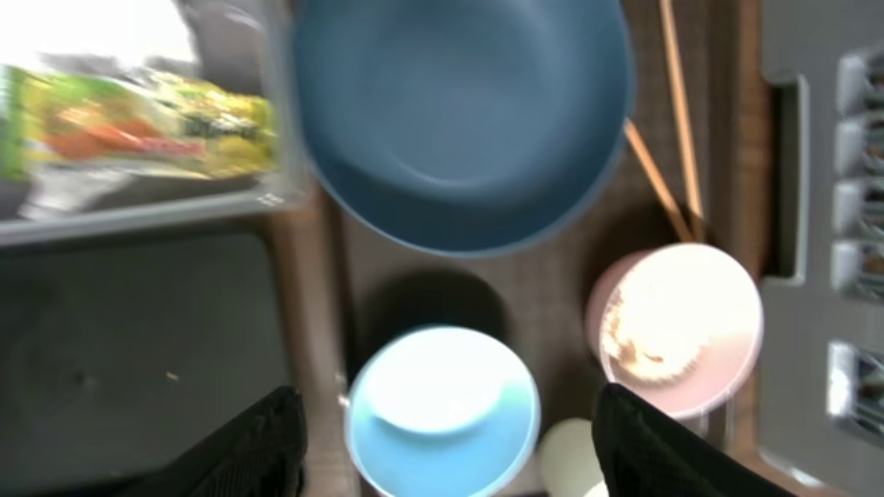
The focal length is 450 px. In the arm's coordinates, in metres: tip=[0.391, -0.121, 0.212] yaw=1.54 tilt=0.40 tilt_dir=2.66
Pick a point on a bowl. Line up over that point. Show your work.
Bowl: at (446, 446)
Spot straight below the gripper: (386, 266)
Gap right in the picture ≈ 0.043 m
Gap up in the picture ≈ -0.131 m
Picture right, in the arm's axes = (cos(yaw), sin(yaw)) = (cos(1.54), sin(1.54)) = (0.031, 1.000)
Picture up, in the arm's axes = (-sin(yaw), cos(yaw)) = (-1.000, 0.031)
Move = gap right * picture right + gap up * picture up = 0.043 * (0.031, 1.000) + (-0.131) * (-1.000, 0.031) = (0.132, 0.039) m
New position = tip + move = (0.391, -0.121) + (0.132, 0.039) = (0.523, -0.082) m
Distance to move = sqrt(0.132^2 + 0.039^2) = 0.138 m
Lined up already (within 0.02 m)? 0.138 >= 0.02, so no
